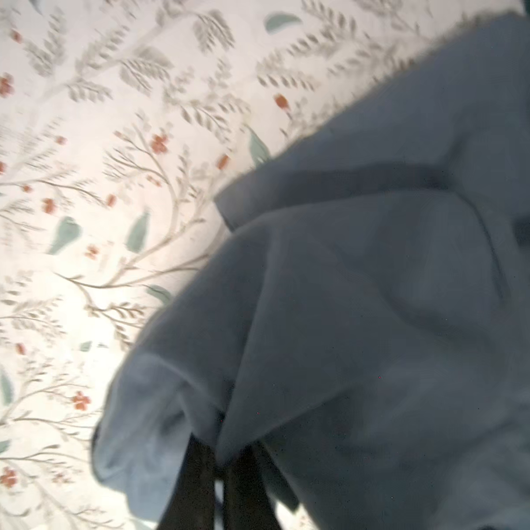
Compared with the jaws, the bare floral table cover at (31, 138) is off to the left.
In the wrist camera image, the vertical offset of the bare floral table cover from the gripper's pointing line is 2.4 inches up.
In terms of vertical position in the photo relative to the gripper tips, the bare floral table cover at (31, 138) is further up.
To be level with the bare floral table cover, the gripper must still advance 7.2 inches.
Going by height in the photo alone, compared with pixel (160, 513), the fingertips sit higher.
